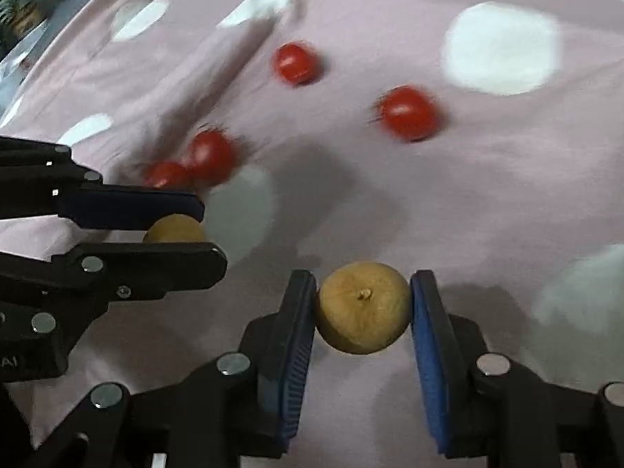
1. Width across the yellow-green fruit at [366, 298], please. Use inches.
0.9 in
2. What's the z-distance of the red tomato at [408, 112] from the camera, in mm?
215 mm
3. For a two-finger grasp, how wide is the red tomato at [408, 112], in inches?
1.1 in
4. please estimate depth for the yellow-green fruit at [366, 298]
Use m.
0.103 m
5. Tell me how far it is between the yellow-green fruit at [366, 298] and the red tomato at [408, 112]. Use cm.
13.0 cm
